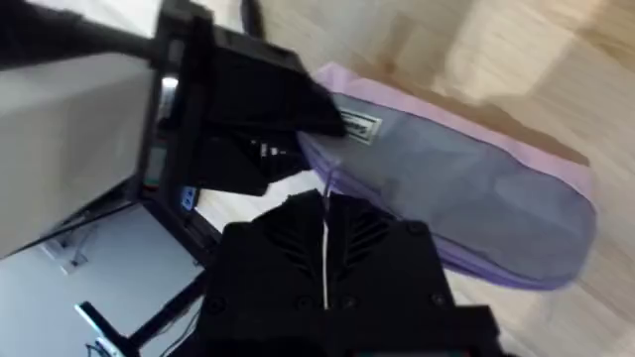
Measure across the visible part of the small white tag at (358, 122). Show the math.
True size: about 1.8 cm
Endpoints: (354, 138), (361, 114)
Size in pixels = sqrt((361 - 354)^2 + (138 - 114)^2) = 25 px
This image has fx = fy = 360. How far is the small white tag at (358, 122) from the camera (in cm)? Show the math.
Depth = focal length * true size / size in pixels = 360 * 1.8 / 25 = 25.9 cm
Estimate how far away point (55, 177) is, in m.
0.12
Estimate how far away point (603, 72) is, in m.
0.22
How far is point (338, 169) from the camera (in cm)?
22.2
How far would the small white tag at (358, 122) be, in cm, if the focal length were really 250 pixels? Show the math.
Depth = focal length * true size / size in pixels = 250 * 1.8 / 25 = 18.0 cm
